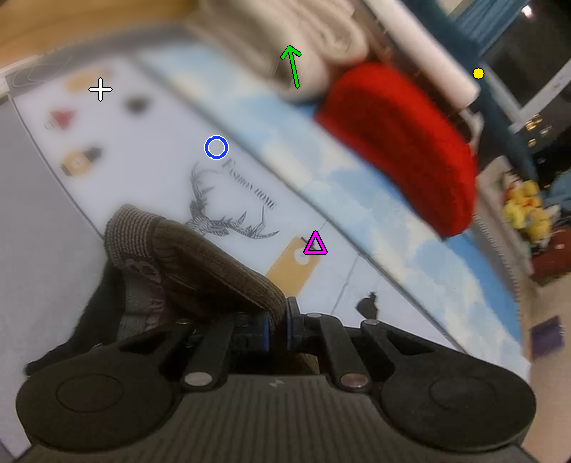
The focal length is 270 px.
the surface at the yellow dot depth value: 22.4 inches
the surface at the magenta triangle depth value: 19.5 inches
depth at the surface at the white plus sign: 16.7 inches
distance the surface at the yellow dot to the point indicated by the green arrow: 25.1 inches
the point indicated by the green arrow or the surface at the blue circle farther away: The point indicated by the green arrow
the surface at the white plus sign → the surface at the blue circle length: 13.0 inches
